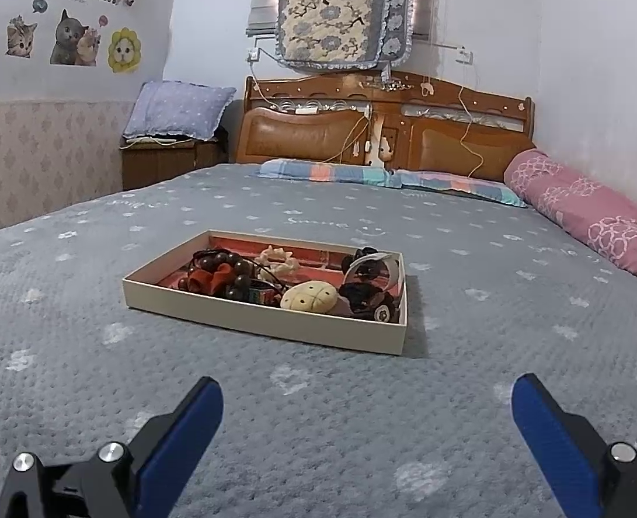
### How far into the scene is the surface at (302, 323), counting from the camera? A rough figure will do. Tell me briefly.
0.4 m or so.

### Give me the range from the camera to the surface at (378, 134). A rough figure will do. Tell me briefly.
About 2.0 m.

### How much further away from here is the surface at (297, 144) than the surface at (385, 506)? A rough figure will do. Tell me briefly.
1.8 m.

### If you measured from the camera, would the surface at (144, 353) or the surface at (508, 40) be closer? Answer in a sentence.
The closer one is the surface at (144, 353).

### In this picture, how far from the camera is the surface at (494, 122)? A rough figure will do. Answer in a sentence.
Its depth is about 1.9 m.

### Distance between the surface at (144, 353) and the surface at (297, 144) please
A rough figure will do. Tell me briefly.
About 1.9 m apart.

